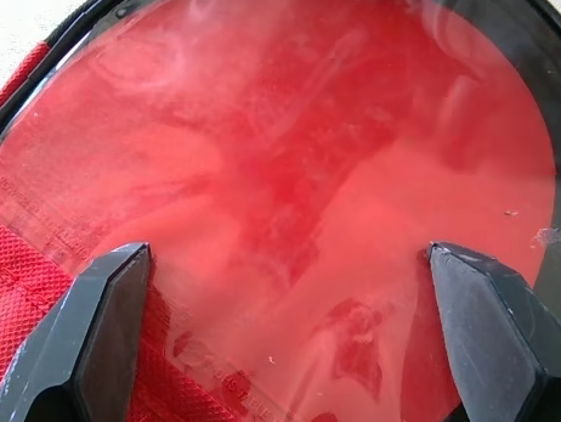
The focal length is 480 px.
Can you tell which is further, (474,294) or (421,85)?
(421,85)

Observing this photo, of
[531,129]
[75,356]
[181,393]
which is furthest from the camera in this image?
[531,129]

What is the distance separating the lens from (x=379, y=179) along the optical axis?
0.464 feet

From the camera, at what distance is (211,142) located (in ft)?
0.474

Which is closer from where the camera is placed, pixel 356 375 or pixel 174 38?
pixel 356 375

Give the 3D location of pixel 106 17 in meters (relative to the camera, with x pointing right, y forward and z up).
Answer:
(-0.059, 0.163, 0.066)

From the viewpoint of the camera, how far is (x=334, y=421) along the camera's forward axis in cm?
10.9

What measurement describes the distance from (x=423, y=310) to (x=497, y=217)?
36 millimetres

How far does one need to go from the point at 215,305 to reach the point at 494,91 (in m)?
0.110

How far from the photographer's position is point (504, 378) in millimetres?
86

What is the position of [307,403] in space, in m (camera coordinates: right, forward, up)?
(0.006, 0.110, -0.045)

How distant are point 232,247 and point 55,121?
0.069 meters

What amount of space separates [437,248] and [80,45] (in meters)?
0.128

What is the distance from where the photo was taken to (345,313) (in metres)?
0.122

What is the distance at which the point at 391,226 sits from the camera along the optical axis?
0.441ft

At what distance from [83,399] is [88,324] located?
1.4 cm

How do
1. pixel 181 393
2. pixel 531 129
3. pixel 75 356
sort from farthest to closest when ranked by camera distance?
pixel 531 129 → pixel 181 393 → pixel 75 356

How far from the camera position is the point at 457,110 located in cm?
15.3

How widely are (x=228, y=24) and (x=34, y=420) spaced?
0.139 m

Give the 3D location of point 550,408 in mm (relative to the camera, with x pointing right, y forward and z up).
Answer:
(44, 78, -32)

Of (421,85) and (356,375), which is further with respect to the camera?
(421,85)

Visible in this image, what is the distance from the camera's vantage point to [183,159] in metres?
0.141

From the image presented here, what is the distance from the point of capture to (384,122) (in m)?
0.151
